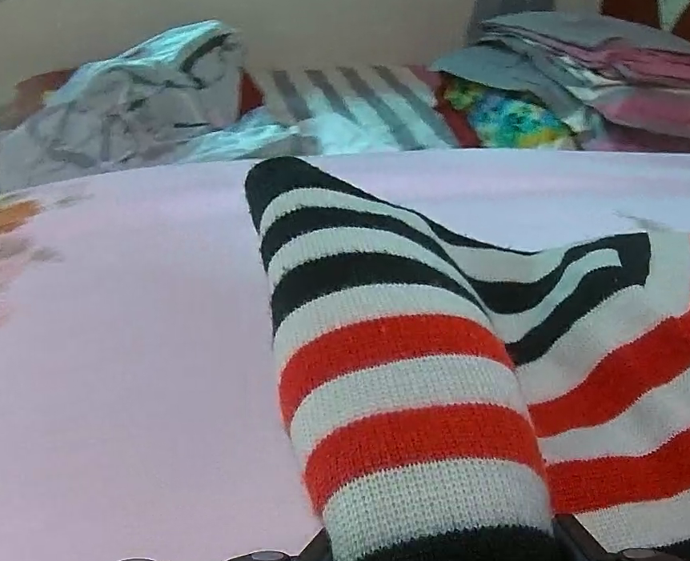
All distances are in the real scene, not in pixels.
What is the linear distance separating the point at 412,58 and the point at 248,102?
2.258 ft

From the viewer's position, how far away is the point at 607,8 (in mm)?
1774

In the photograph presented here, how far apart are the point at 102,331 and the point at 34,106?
1205 millimetres

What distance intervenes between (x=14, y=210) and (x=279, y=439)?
0.34 metres

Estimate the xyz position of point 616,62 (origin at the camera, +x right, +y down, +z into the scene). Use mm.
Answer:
(511, -454, 1040)

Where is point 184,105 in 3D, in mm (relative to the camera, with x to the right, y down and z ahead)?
(-359, -391, 1245)

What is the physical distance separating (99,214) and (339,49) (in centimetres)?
146.9

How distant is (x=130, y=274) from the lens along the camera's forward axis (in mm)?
378

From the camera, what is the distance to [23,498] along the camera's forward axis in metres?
0.24

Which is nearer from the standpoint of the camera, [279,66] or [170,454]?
[170,454]

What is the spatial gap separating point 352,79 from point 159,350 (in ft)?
4.87

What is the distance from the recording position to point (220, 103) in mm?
1305

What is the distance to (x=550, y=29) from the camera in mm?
1209

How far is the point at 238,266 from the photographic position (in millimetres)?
387

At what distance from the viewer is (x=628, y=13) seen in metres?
1.68

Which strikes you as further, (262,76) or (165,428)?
(262,76)

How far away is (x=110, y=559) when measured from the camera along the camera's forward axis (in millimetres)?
217

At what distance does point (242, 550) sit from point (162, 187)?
33.2cm

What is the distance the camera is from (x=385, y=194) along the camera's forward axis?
0.47 meters

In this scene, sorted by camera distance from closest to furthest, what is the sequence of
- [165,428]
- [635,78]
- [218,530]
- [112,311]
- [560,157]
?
[218,530] → [165,428] → [112,311] → [560,157] → [635,78]

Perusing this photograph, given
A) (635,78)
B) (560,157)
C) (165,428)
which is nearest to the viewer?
(165,428)

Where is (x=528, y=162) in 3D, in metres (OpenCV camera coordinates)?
(0.169, -0.116, 0.540)

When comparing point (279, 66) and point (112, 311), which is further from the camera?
point (279, 66)
